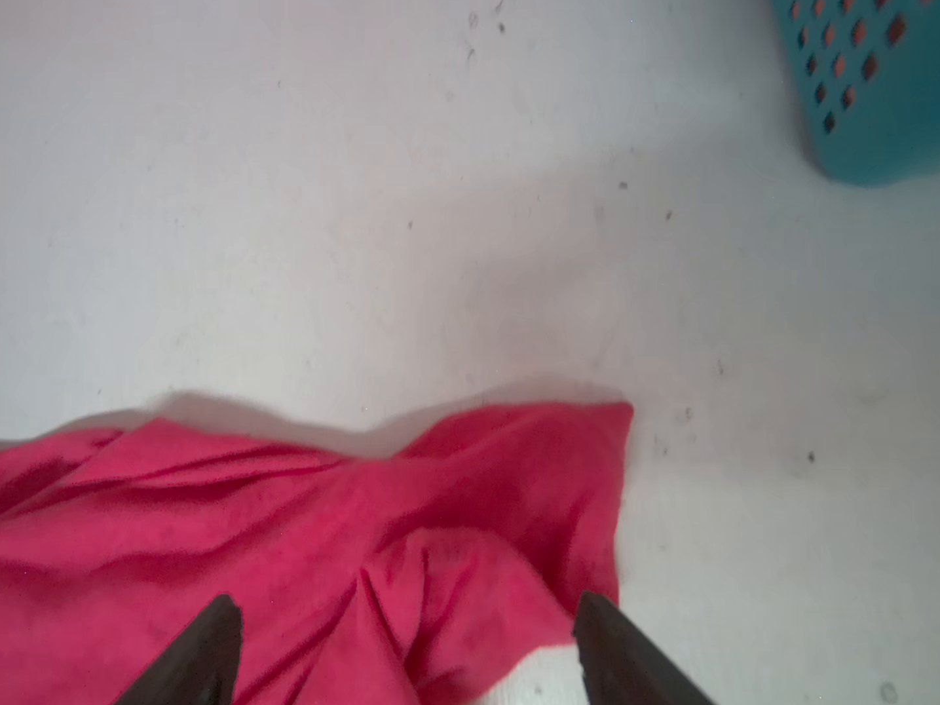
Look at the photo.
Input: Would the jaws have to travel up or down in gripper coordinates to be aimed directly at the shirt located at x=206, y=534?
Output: down
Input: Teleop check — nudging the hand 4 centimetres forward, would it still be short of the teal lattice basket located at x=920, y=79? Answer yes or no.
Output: yes
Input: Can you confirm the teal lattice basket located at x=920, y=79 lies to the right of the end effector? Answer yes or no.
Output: yes
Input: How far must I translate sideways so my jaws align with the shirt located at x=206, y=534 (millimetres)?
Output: left 87 millimetres
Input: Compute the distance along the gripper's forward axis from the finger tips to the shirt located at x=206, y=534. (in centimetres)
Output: 8.4 centimetres
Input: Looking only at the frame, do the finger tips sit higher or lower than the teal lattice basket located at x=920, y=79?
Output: lower
